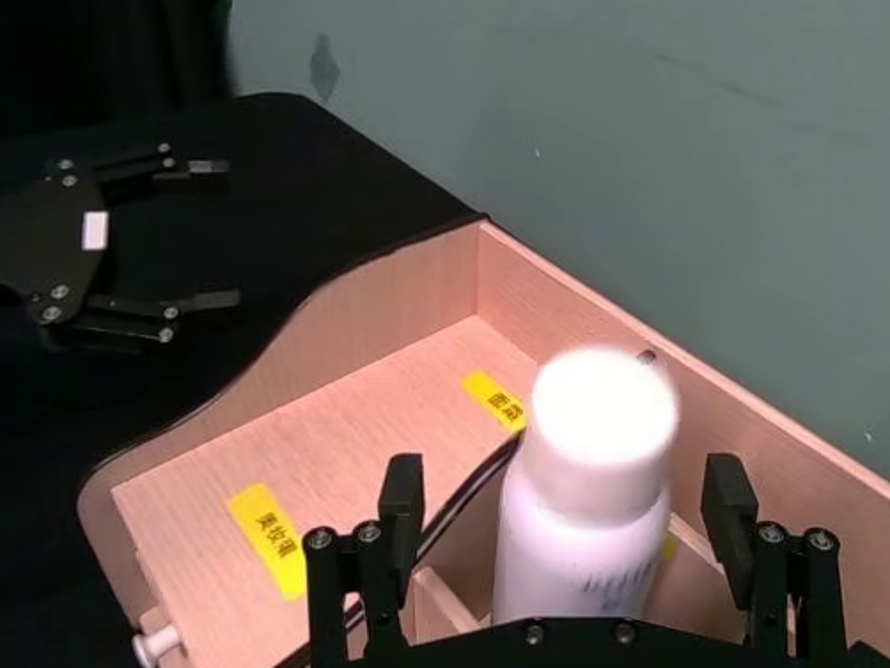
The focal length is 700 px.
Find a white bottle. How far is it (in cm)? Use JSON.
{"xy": [585, 500], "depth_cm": 15.7}
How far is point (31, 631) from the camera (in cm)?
28.6
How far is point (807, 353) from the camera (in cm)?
40.8
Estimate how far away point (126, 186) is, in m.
0.325
